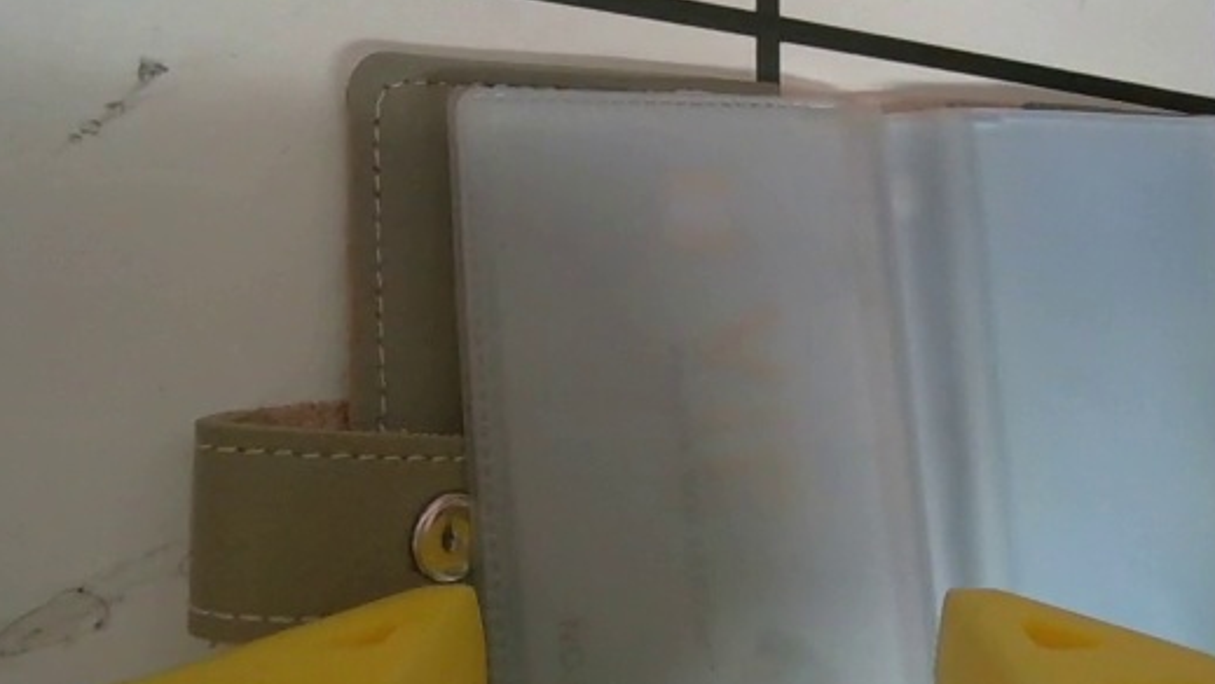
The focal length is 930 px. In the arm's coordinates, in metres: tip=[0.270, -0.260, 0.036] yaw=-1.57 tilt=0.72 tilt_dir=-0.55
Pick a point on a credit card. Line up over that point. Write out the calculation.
Credit card: at (703, 429)
Where the gripper would land: (642, 598)
Error right in the picture ≈ 0.008 m
Error up in the picture ≈ 0.020 m
Picture right, in the arm's axes = (cos(yaw), sin(yaw)) = (cos(-1.57), sin(-1.57)) = (0.001, -1.000)
Picture up, in the arm's axes = (-sin(yaw), cos(yaw)) = (1.000, 0.001)
Move = error right × picture right + error up × picture up = 0.008 × (0.001, -1.000) + 0.020 × (1.000, 0.001) = (0.020, -0.008) m
Target = tip + move = (0.270, -0.260) + (0.020, -0.008) = (0.290, -0.268) m
Distance to move = √(0.020² + (-0.008)²) = 0.022 m
Lined up before moving (within 0.02 m)? 0.022 ≥ 0.02, so no
